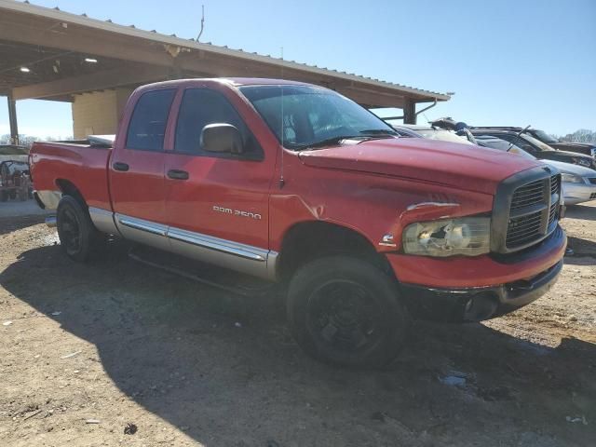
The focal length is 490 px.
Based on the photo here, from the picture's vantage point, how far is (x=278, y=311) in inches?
171

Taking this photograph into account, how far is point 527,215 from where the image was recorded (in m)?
3.00

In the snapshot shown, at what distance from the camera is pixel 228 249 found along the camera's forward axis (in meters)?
3.67

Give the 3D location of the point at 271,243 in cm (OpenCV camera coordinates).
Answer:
(-19, 14, 340)

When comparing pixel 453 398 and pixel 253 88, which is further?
pixel 253 88

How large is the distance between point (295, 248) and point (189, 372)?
110 centimetres

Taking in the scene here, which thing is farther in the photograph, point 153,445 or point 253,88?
point 253,88

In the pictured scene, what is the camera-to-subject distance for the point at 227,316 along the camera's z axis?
13.9ft

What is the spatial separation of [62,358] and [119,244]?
9.87ft

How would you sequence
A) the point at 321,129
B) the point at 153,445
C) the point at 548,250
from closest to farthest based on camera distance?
the point at 153,445, the point at 548,250, the point at 321,129

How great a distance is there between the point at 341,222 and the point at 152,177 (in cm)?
203

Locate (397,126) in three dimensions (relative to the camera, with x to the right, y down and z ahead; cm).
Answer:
(163, -160, 798)

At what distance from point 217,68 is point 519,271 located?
46.5ft

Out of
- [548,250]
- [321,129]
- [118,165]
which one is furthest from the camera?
[118,165]

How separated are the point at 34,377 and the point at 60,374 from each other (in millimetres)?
154

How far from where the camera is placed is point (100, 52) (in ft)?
42.3

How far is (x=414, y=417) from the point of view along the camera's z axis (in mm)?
2748

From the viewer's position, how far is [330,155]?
10.3ft

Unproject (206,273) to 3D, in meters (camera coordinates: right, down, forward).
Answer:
(-0.79, 0.43, 4.19)

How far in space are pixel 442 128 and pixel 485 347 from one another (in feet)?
24.2

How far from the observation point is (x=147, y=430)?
2639mm

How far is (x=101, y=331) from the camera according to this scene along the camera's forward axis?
391 centimetres
